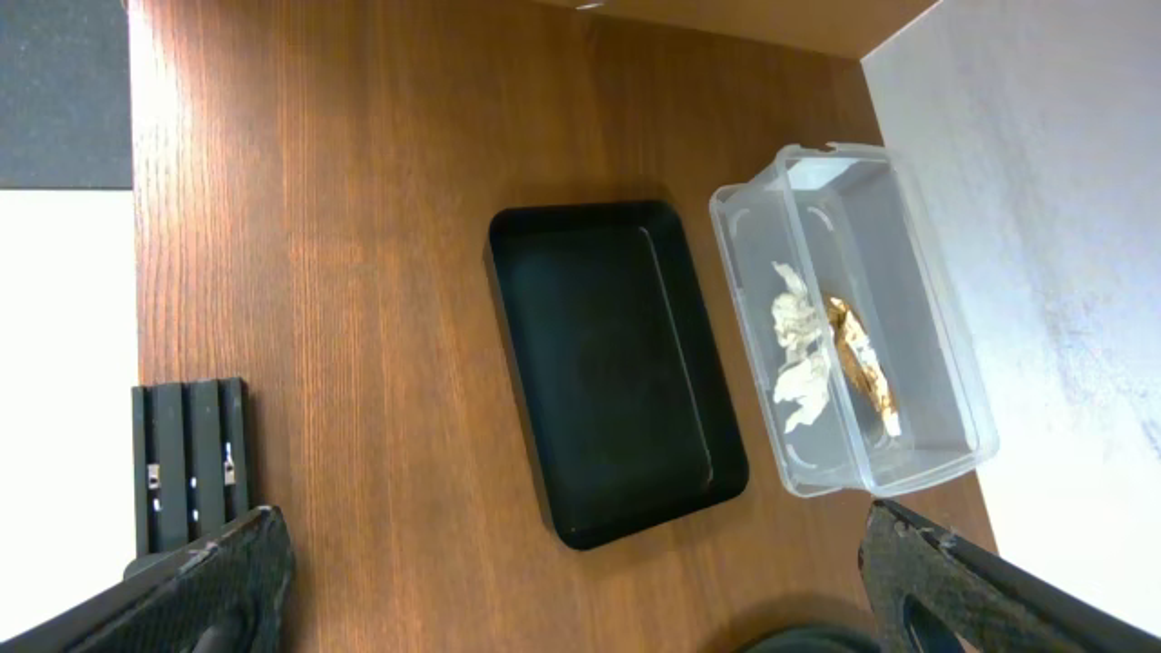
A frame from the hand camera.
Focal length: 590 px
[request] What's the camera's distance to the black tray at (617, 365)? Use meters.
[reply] 0.528
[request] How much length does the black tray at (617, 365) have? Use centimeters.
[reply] 28.4
